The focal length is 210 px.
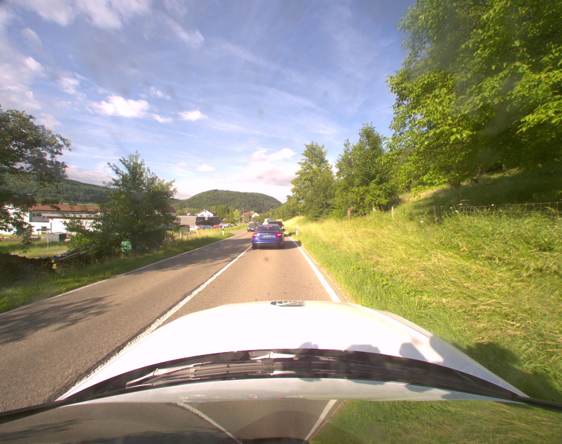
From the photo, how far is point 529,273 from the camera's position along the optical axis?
390cm

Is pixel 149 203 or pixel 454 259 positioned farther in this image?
pixel 149 203

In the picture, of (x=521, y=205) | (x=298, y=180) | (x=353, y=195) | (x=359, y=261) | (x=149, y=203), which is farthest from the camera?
(x=298, y=180)

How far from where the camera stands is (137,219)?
11498mm

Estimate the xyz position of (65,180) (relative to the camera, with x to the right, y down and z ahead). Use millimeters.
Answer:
(-9570, -1728, 9151)

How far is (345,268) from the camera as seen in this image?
5901 millimetres

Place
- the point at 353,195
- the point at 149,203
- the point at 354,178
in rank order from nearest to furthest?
the point at 149,203, the point at 353,195, the point at 354,178

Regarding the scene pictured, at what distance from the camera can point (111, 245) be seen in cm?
975

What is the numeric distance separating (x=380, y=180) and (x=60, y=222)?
18.5m

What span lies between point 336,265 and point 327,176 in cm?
2424

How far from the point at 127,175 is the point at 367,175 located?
637 inches

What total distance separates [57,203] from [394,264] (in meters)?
10.5

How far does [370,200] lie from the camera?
56.9ft

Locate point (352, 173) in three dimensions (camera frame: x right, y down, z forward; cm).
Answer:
(583, -404, 1804)

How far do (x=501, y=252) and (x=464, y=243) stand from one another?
1251mm

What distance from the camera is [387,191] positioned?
15.5 meters

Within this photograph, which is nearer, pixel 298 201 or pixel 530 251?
pixel 530 251

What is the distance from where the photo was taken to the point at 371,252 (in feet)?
22.6

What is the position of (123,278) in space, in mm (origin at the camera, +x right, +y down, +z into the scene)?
(-4569, 1615, 5966)

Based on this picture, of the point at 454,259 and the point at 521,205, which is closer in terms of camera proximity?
the point at 454,259

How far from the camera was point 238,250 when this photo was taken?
36.5 ft

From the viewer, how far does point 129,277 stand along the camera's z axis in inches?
234

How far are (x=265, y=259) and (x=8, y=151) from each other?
749 centimetres
